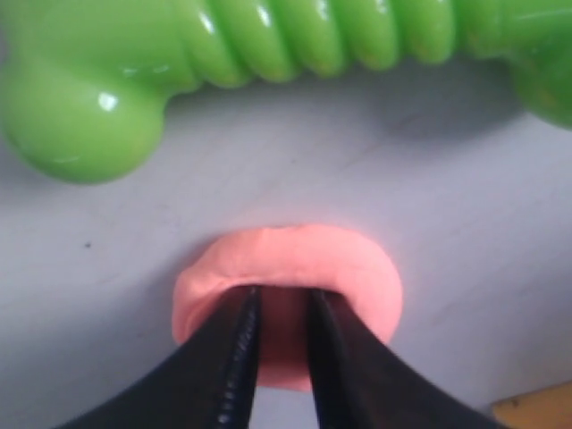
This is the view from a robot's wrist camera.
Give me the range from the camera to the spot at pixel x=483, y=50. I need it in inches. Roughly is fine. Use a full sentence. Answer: In camera coordinates, the spot at pixel x=483, y=50 has a depth of 3 inches.
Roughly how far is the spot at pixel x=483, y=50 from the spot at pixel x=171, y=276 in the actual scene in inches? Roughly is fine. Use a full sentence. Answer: The Euclidean distance from the spot at pixel x=483, y=50 to the spot at pixel x=171, y=276 measures 3 inches.
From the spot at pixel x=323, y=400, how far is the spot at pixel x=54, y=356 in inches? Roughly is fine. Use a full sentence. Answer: The spot at pixel x=323, y=400 and the spot at pixel x=54, y=356 are 3 inches apart.
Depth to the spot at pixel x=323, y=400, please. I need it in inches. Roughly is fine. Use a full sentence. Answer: The range from the camera to the spot at pixel x=323, y=400 is 4 inches.
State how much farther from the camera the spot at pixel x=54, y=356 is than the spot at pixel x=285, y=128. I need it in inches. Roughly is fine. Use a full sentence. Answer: Measured from the camera, the spot at pixel x=54, y=356 sits behind the spot at pixel x=285, y=128 by 1 inch.
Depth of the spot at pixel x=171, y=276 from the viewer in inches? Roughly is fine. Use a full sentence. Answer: By my estimate, the spot at pixel x=171, y=276 is 4 inches from the camera.
